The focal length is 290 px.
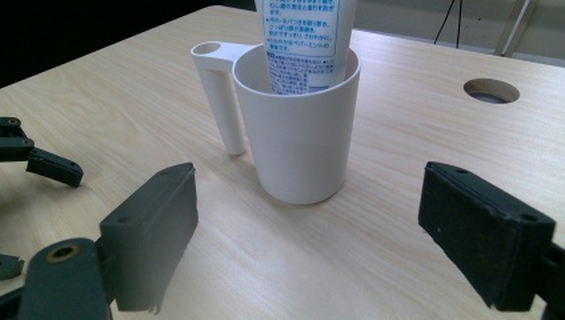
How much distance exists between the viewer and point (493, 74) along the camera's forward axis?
12.71 inches

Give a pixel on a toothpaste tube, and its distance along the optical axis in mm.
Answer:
[303,40], 150 mm

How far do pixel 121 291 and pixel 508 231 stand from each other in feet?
0.28

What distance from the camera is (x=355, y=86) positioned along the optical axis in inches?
6.32

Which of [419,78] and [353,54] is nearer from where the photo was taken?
[353,54]

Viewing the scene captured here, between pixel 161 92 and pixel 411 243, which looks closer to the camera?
pixel 411 243

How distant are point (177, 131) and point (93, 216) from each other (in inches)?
4.33

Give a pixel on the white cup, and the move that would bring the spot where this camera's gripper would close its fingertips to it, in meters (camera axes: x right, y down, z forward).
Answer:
(300, 126), offset (0.001, -0.025, 0.046)

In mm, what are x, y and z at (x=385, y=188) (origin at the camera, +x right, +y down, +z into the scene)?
(78, 22, 219)

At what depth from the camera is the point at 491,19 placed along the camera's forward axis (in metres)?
1.20

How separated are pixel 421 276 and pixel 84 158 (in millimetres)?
306

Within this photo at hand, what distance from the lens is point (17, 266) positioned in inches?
7.18

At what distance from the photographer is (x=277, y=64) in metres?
0.16

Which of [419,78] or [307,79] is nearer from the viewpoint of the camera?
[307,79]

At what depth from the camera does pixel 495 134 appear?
25.1cm

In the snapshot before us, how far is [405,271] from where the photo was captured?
17.3 cm

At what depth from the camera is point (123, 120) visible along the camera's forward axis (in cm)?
32.4

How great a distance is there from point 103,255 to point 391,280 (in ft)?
0.51

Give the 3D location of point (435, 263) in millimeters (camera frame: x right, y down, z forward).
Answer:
(93, 63, 175)
